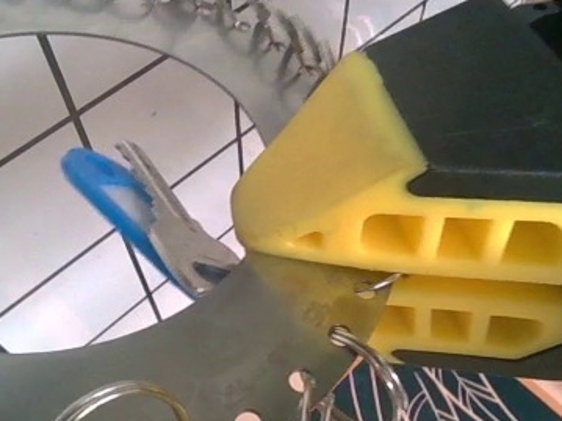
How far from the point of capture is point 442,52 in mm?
114

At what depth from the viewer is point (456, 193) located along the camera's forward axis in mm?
96

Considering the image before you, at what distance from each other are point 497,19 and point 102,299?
0.36 m

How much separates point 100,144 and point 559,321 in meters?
0.26

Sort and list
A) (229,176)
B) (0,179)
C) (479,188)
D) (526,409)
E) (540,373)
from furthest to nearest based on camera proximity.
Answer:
(526,409) > (229,176) > (0,179) > (540,373) > (479,188)

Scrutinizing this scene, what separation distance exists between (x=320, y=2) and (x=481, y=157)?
321 millimetres

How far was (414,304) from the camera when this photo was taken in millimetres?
118

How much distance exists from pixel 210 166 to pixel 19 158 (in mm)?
149

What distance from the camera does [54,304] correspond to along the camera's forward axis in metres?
0.38

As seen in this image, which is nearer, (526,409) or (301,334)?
(301,334)

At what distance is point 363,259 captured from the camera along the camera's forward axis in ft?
0.36

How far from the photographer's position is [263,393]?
0.10 metres

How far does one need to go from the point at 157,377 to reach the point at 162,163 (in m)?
0.28

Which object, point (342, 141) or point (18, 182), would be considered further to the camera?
point (18, 182)

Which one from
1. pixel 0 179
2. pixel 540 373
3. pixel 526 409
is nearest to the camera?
pixel 540 373

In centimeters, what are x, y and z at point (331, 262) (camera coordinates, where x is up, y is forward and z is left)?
(-1.0, 11.3, -0.9)

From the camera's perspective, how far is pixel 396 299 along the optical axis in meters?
0.12

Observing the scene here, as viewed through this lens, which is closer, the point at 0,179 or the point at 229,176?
the point at 0,179

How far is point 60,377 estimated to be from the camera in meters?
0.10

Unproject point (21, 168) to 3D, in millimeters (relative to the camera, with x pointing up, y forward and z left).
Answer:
(20, 294, 122)

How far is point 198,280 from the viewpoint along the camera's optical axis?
118 millimetres

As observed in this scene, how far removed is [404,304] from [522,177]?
37mm

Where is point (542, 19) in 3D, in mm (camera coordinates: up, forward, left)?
(39, 130, -54)
